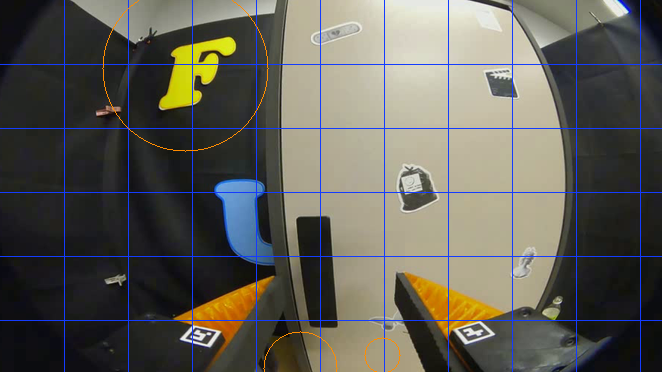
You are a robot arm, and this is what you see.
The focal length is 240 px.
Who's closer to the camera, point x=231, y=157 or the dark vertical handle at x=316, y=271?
Between point x=231, y=157 and the dark vertical handle at x=316, y=271, the lens is nearest to the dark vertical handle at x=316, y=271.

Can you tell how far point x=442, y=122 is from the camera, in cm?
The camera is separated from point x=442, y=122 by 22.2cm.

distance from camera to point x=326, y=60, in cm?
The distance from the camera to point x=326, y=60 is 23.0cm.

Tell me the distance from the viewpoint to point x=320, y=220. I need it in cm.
As far as I can tell, point x=320, y=220 is 23.3cm from the camera.

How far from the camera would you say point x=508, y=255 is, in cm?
The camera sees point x=508, y=255 at a depth of 21.9cm.

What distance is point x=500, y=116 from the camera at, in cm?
Seen from the camera, point x=500, y=116 lies at a depth of 21.4cm.

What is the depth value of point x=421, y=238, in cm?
Point x=421, y=238 lies at roughly 22.8cm from the camera.

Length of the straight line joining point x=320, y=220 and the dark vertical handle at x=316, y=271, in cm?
Taking depth into account, point x=320, y=220 and the dark vertical handle at x=316, y=271 are 6.2cm apart.

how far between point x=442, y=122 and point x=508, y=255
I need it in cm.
The straight-line distance between point x=442, y=122 and point x=508, y=255 is 19.5cm.

